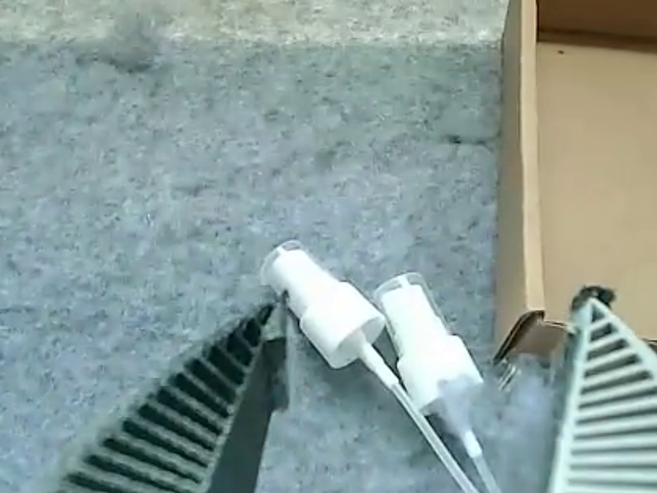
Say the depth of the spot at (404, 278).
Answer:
24.6 cm
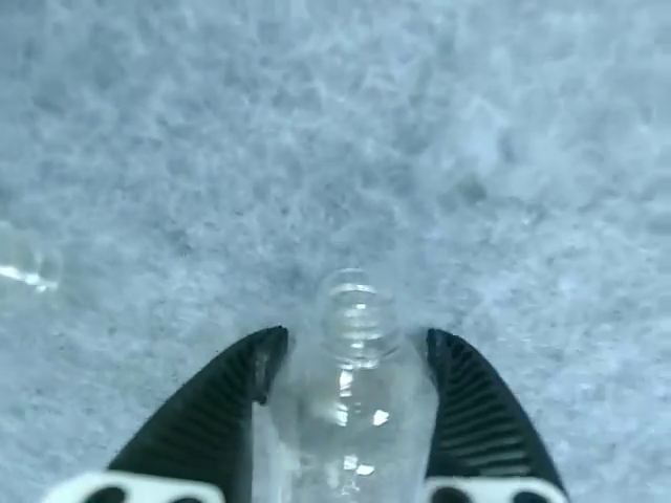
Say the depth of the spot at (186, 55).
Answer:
9.7 cm
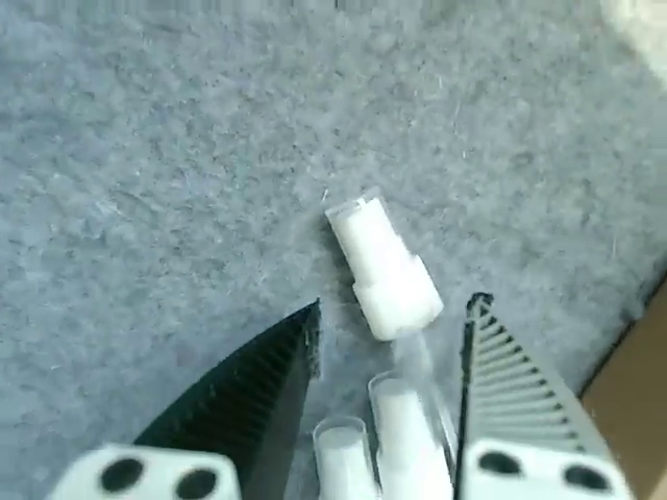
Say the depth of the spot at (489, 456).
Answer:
7.6 cm
